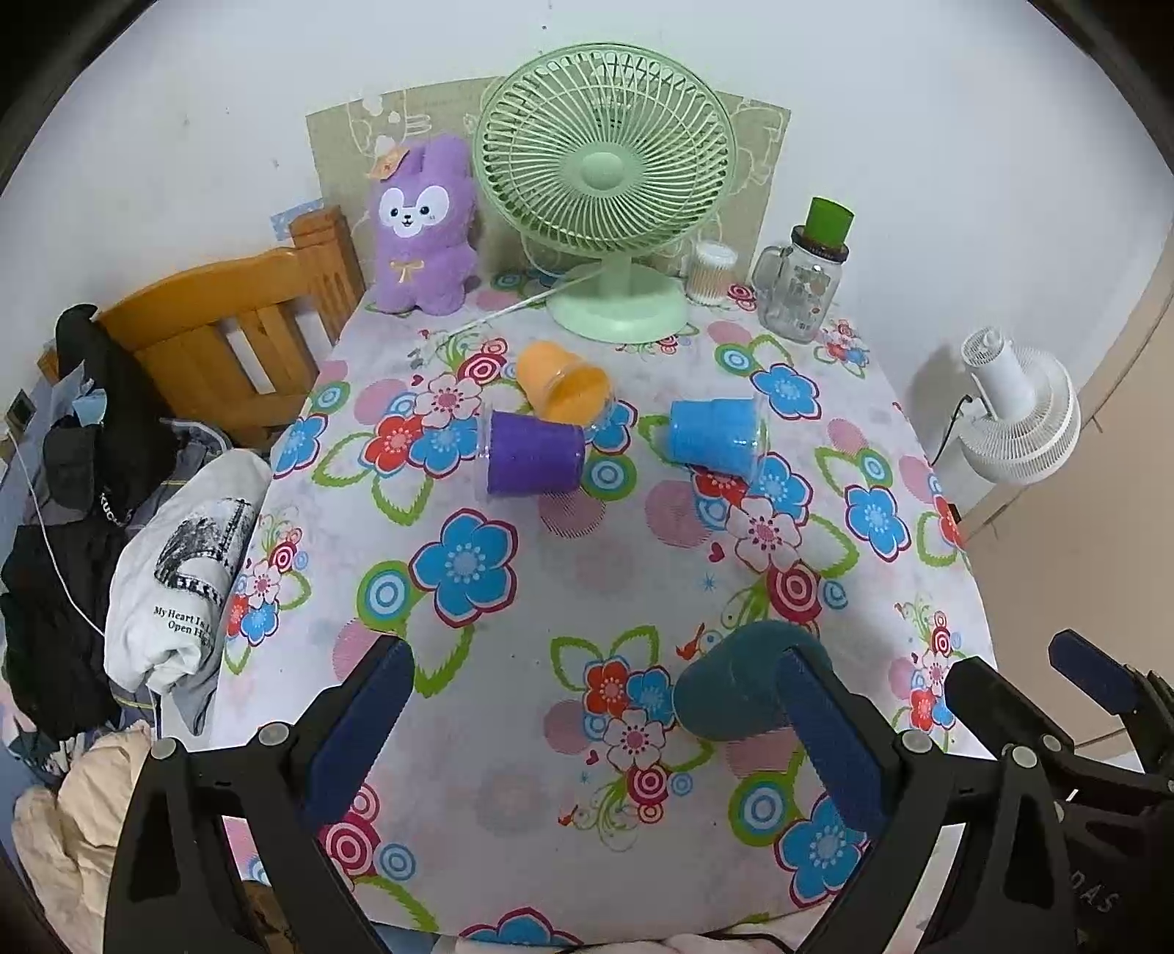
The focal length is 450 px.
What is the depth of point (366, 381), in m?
0.447
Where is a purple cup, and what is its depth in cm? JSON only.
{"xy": [533, 464], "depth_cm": 33.1}
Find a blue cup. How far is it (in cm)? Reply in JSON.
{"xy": [715, 439], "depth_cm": 35.3}
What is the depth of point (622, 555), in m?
0.352
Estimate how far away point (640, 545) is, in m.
0.358
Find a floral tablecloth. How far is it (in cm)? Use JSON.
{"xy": [587, 587], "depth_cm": 33.8}
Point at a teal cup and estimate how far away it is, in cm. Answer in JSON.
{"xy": [739, 684], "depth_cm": 19.8}
